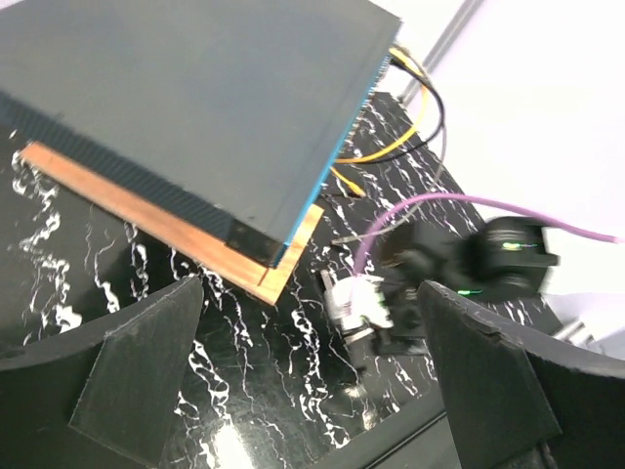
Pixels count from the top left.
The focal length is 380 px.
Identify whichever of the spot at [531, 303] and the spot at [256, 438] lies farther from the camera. The spot at [531, 303].
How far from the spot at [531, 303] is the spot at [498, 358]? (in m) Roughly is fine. Approximately 0.88 meters.
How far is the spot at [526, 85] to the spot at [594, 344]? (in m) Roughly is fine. Approximately 0.60 meters.
